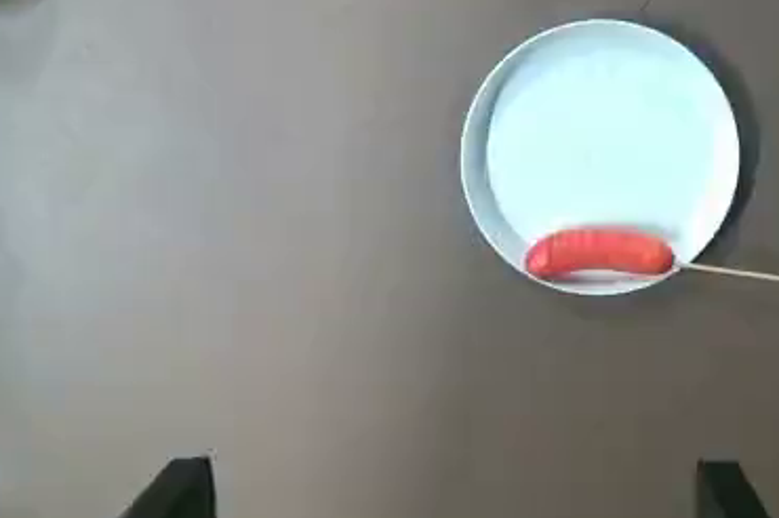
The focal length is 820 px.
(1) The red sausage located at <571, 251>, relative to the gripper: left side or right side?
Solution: right
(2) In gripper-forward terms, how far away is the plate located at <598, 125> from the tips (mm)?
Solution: 402
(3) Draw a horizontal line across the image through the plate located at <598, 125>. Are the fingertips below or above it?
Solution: below
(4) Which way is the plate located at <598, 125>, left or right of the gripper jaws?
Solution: right
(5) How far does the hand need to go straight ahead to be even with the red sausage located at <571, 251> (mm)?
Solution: 383
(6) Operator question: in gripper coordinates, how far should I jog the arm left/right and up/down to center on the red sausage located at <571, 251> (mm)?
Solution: 50 to the right; 36 down
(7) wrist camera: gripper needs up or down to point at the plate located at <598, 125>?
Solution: up
